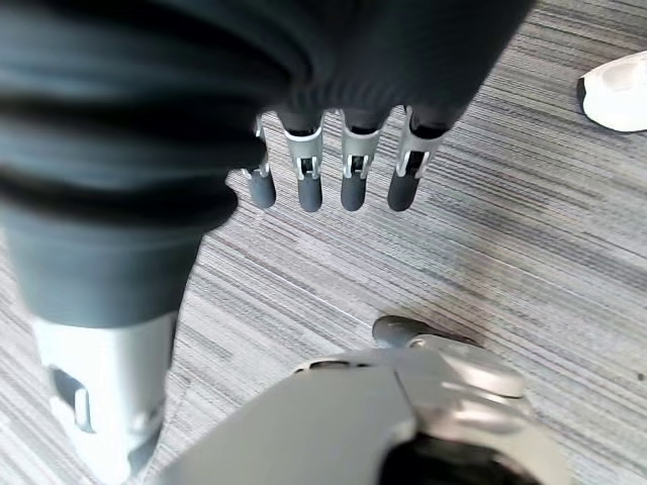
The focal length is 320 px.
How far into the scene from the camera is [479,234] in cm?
50.8

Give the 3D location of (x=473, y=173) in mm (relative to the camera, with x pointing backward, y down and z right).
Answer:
(-511, -138, 264)

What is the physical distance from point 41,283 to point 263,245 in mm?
543

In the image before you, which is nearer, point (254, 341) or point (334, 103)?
point (334, 103)

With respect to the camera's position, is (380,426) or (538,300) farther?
(538,300)

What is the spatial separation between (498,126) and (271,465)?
0.568m

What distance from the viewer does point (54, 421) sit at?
73.5cm

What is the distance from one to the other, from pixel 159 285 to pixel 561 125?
24.08 inches

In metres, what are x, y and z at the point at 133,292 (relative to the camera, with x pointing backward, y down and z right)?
(-0.081, 0.008, -0.044)

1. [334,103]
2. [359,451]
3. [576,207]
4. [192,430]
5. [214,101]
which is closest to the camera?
[214,101]

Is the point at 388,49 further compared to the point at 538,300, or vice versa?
the point at 538,300

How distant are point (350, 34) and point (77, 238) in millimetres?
67

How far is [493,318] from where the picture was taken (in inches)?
19.83

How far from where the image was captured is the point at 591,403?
18.15 inches

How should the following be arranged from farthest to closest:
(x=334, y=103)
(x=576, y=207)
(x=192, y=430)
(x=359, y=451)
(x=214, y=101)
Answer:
(x=192, y=430) → (x=576, y=207) → (x=359, y=451) → (x=334, y=103) → (x=214, y=101)

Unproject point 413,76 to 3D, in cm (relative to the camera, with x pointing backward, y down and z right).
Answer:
(-7.9, -4.5, 2.6)

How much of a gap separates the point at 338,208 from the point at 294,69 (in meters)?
0.511

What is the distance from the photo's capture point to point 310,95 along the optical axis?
0.080 meters

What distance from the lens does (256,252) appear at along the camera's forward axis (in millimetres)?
622

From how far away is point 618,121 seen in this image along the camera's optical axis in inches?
17.24

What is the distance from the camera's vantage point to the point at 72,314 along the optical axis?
8.1cm

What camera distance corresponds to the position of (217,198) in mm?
74

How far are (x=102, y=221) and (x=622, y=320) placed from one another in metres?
0.631
